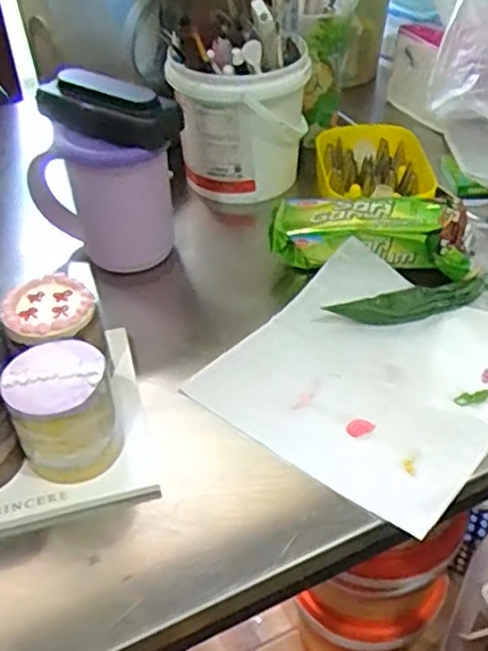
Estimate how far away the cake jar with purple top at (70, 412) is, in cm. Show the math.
Edge pixels: (46, 343), (79, 482)
Actual size ≈ 8.5 cm
Apparent size = √((79 - 46)² + (482 - 343)²) = 143 px
Focal length ≈ 720 px
Depth = focal length × actual size / apparent size = 720 × 8.5 / 143 = 42.8 cm
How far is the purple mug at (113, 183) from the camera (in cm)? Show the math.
Edge pixels: (104, 75), (104, 271)
Actual size ≈ 15.5 cm
Apparent size = 271 - 75 = 196 px
Depth = focal length × actual size / apparent size = 720 × 15.5 / 196 = 56.9 cm
